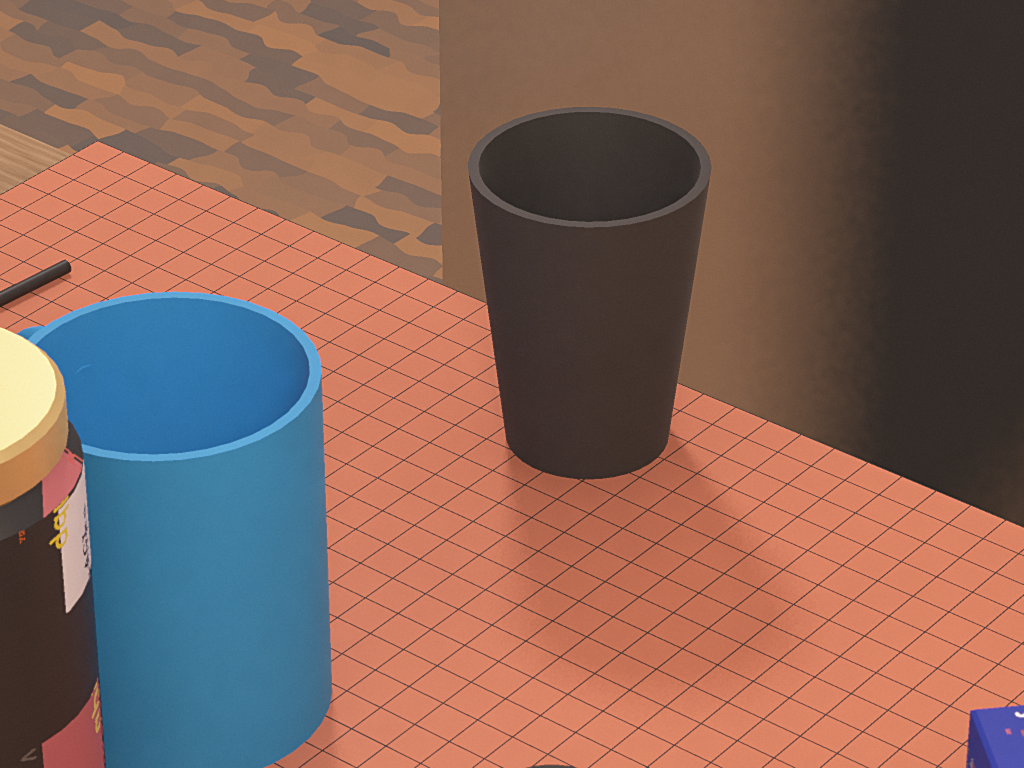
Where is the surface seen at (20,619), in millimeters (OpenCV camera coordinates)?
(-114, 55, 934)

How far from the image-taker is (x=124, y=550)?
100.0 cm

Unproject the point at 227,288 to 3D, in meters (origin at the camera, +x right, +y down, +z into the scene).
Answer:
(-0.088, -0.030, 1.248)

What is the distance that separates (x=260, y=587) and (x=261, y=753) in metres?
0.052

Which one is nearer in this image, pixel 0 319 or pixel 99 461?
pixel 99 461

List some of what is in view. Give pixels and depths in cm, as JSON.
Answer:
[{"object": "mug", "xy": [201, 525], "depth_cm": 99.7}]

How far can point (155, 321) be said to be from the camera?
1.053m

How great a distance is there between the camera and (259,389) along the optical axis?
41.57 inches

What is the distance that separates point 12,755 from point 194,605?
0.077m

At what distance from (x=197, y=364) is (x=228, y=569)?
0.246 ft

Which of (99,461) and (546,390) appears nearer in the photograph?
(99,461)

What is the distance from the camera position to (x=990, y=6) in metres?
1.505

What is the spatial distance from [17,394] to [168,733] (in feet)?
0.434

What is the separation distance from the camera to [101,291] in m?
1.246

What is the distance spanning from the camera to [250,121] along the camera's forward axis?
9.480 ft

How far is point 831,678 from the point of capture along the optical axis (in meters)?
1.078

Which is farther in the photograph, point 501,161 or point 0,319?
point 0,319

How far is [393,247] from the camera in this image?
2740 mm
